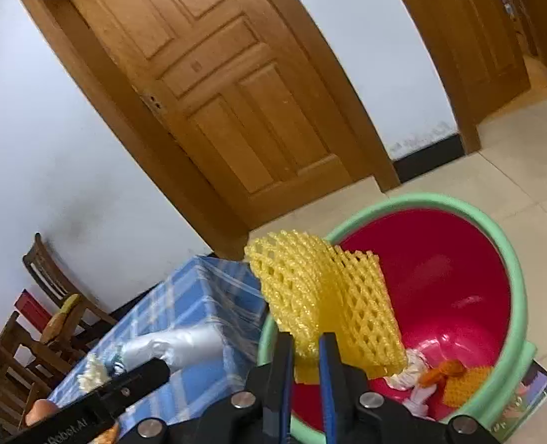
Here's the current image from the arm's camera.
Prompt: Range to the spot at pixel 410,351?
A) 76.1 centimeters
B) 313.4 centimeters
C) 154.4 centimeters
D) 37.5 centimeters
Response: D

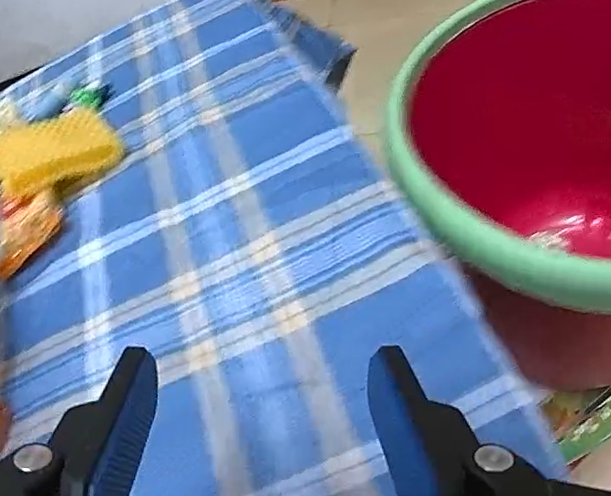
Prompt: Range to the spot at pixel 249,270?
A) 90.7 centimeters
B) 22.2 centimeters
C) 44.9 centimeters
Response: B

